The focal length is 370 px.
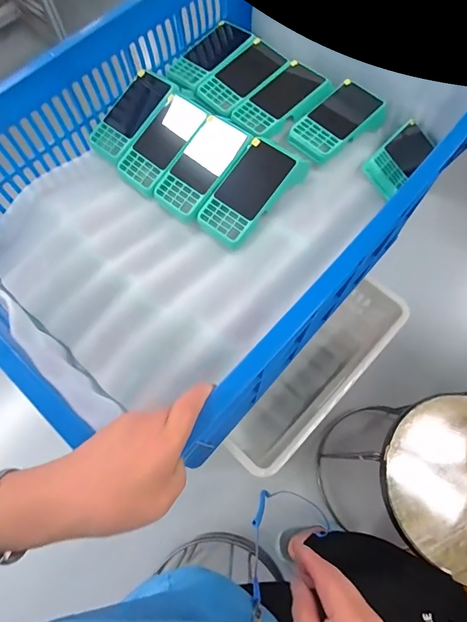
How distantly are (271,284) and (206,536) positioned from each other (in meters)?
0.770

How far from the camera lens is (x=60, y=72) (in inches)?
19.59

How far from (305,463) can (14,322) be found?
877mm

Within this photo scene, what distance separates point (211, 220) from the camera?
0.508 m

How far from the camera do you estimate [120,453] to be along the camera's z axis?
26.4cm

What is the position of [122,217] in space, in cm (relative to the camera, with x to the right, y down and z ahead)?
(-15.8, -13.4, 53.1)

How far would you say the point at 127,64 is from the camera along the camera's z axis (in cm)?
56.1

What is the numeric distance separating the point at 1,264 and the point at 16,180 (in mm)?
126

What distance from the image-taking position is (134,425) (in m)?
0.277

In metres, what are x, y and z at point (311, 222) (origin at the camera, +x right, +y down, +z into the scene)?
(0.106, -0.121, 0.507)

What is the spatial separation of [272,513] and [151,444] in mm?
812

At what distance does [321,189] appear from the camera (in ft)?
1.702

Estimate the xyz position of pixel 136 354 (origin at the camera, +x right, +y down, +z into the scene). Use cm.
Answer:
(-11.9, 5.3, 45.5)

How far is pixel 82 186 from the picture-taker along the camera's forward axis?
21.92 inches

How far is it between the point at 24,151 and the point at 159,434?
469 mm

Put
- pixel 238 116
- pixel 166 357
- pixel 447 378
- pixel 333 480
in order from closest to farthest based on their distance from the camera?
pixel 166 357
pixel 238 116
pixel 333 480
pixel 447 378

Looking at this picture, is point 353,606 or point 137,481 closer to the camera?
point 137,481

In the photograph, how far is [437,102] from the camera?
58.3 centimetres

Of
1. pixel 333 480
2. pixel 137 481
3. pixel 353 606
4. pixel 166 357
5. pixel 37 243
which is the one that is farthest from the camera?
pixel 333 480

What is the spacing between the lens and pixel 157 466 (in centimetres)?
26.6

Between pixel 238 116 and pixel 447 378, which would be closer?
pixel 238 116

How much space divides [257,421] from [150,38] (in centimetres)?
81.6

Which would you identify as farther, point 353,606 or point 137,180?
point 137,180
